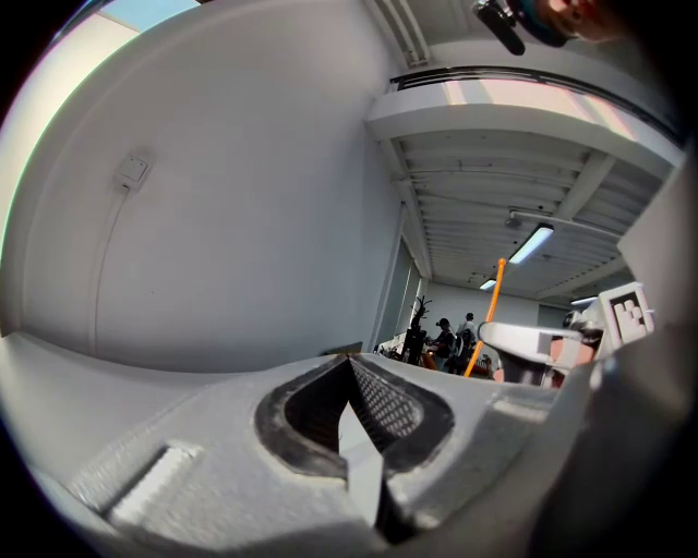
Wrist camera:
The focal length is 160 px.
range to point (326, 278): 95cm
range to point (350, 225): 106cm
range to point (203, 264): 43cm
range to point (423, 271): 421cm
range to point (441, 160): 131cm
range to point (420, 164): 144cm
